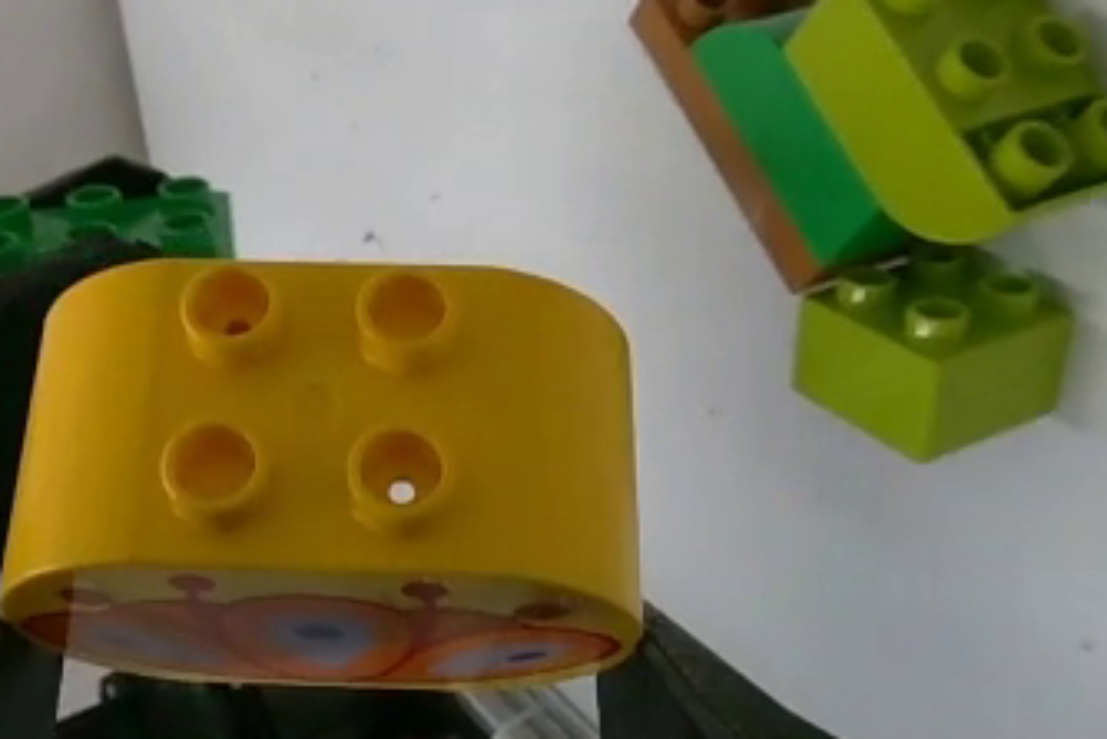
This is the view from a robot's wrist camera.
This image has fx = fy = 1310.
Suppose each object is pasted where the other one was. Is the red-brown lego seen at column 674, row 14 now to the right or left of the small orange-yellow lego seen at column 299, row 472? left
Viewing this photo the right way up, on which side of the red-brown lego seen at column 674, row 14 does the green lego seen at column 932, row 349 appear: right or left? right
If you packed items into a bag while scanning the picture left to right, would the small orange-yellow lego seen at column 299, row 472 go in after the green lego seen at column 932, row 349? no
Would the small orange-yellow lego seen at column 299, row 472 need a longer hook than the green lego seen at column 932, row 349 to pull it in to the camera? no
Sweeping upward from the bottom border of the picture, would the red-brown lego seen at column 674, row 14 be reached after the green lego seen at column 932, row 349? yes
